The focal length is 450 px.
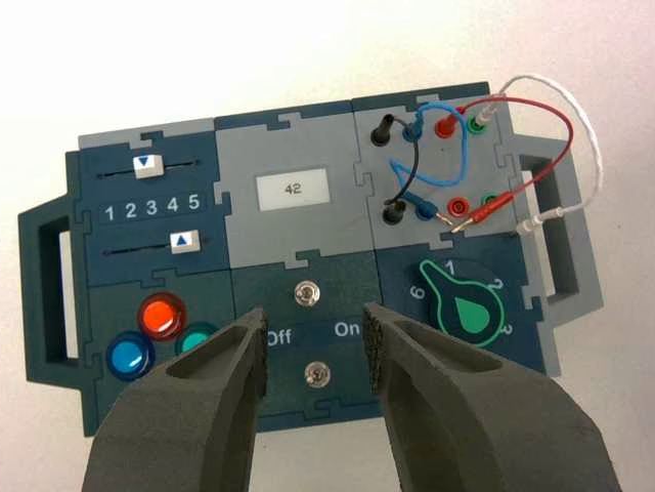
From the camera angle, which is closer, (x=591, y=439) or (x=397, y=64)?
(x=591, y=439)

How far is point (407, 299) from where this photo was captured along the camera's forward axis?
0.31 meters

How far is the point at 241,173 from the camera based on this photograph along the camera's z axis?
1.013 feet

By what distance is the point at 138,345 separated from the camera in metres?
0.28

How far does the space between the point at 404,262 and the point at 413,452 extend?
0.677ft

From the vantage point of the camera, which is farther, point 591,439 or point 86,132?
point 86,132

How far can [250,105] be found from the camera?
0.41 metres

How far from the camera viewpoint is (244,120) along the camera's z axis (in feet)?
1.03

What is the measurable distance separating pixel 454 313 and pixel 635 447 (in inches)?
9.48

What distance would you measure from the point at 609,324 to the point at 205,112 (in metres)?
0.40

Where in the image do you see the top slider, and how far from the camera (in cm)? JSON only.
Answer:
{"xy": [147, 167], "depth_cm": 29.9}

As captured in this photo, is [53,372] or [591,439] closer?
[591,439]

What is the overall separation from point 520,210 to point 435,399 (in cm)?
26.0

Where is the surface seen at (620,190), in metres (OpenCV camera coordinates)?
(0.260, -0.050, 0.418)

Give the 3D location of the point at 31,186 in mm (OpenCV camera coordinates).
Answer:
(-273, -55, 383)

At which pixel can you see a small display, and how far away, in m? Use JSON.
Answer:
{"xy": [294, 191], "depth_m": 0.311}

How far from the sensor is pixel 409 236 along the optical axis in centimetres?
31.2

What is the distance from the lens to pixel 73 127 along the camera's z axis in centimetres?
39.1

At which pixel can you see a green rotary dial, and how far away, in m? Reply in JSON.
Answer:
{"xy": [471, 313], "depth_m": 0.288}

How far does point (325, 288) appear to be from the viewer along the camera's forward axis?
11.96 inches
